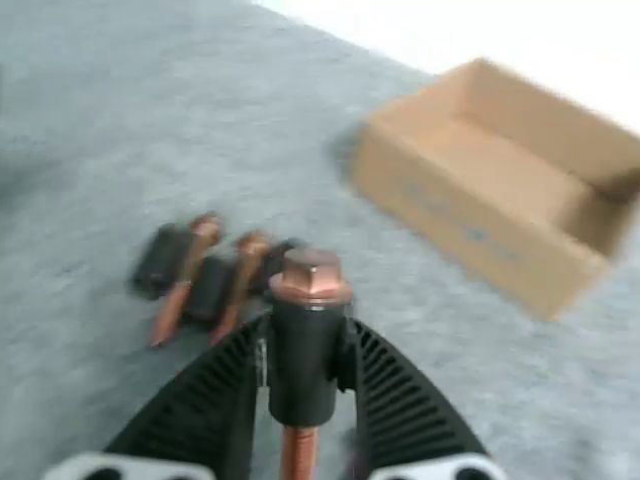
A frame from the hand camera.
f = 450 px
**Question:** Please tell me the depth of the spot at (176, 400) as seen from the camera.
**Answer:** 88 mm, roughly.

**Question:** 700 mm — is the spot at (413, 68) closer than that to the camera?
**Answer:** Yes

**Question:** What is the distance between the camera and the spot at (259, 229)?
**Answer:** That's 262 mm.

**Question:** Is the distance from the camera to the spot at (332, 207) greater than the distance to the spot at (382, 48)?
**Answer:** No

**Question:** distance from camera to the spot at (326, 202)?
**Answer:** About 286 mm.

